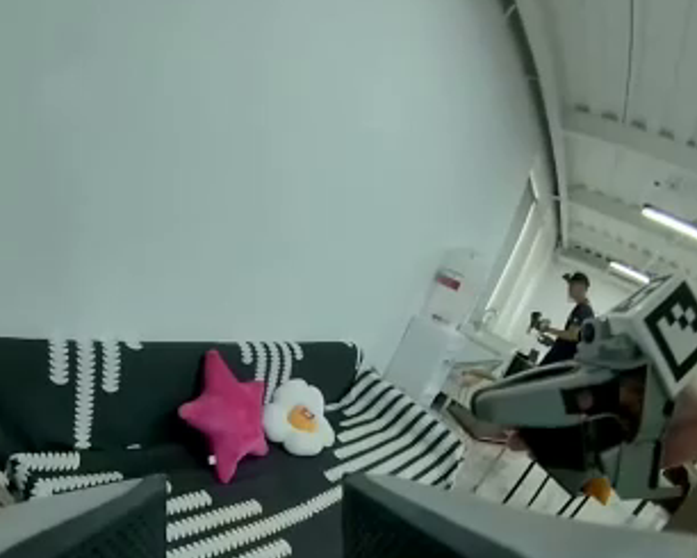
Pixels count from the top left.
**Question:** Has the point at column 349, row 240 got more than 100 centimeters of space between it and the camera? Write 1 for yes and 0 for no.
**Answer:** 1

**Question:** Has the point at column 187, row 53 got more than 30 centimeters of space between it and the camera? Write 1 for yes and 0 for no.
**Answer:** 1

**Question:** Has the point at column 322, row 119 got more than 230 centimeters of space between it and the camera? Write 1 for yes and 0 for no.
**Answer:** 0

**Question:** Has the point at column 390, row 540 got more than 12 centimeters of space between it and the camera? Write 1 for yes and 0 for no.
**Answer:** 0

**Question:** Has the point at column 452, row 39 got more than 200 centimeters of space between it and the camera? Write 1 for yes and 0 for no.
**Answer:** 0

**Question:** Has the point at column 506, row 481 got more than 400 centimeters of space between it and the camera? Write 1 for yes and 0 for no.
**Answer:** 0

